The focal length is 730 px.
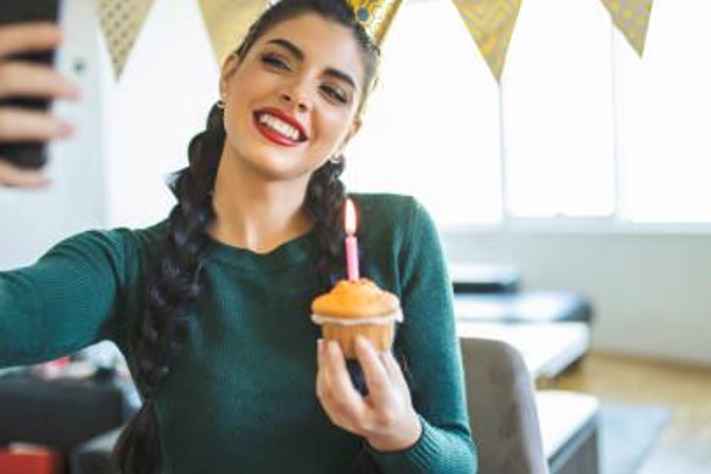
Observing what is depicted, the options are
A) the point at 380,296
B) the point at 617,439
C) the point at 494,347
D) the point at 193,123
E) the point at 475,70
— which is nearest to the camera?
the point at 380,296

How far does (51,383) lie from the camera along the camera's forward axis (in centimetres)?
267

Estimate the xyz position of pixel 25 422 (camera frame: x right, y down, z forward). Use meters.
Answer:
(-1.27, 0.71, 2.72)

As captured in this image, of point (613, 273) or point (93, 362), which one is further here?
point (613, 273)

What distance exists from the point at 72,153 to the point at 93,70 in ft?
1.64

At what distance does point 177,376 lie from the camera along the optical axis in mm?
1082

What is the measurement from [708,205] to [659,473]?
259 cm

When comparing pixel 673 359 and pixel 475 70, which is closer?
pixel 673 359

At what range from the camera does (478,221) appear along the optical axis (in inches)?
261

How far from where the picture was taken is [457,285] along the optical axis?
5.27 metres

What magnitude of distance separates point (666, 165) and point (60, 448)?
453cm

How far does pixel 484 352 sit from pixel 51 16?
3.50ft

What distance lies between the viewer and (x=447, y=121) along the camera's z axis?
6.73 m

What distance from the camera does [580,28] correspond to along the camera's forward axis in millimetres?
5799

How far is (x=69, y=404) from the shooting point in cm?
259

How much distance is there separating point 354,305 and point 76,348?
49cm

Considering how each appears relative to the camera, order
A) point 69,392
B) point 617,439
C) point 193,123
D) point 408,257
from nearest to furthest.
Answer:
point 408,257 → point 69,392 → point 617,439 → point 193,123

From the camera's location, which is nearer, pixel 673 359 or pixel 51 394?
pixel 51 394

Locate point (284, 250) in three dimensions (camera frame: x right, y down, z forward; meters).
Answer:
(-0.11, 0.02, 1.15)

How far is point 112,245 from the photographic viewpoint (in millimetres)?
1102

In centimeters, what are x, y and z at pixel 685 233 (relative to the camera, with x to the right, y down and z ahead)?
(231, -2, 523)

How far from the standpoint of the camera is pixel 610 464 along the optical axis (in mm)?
3337

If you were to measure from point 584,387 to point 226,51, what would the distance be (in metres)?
3.42
